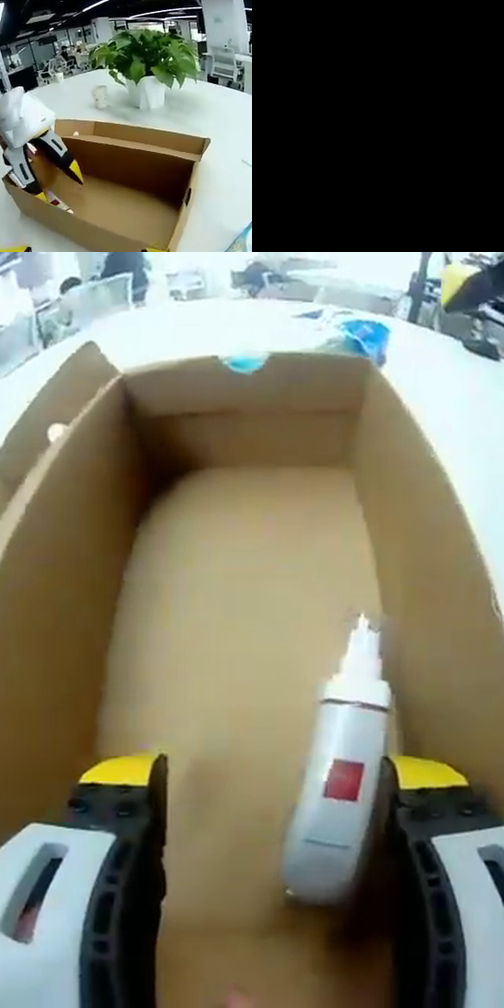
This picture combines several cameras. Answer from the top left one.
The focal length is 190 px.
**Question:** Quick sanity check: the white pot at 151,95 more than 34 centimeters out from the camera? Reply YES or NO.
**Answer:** YES

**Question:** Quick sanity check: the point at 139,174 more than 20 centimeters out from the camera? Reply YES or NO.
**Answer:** YES

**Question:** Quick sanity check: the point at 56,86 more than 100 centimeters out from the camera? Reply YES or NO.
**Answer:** YES

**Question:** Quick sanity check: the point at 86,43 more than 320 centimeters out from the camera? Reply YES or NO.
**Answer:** YES

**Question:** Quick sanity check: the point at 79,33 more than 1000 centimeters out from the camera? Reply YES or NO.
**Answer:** NO

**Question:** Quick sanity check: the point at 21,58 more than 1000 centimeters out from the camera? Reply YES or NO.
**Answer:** NO

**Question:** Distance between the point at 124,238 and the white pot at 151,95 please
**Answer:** 57.7 centimeters

